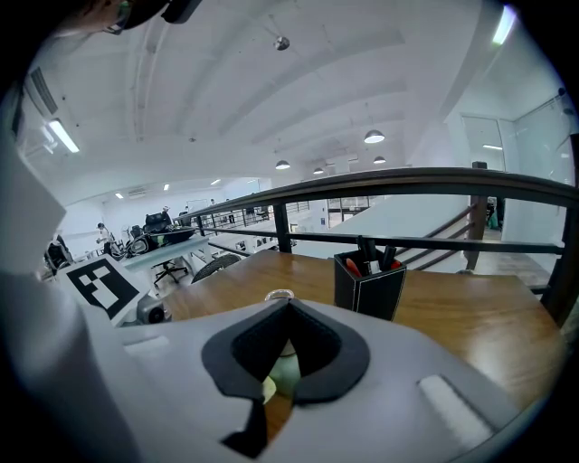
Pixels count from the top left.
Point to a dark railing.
x=362, y=185

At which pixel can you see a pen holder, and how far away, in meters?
x=370, y=283, 0.16 metres

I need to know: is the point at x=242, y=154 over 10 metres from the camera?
no

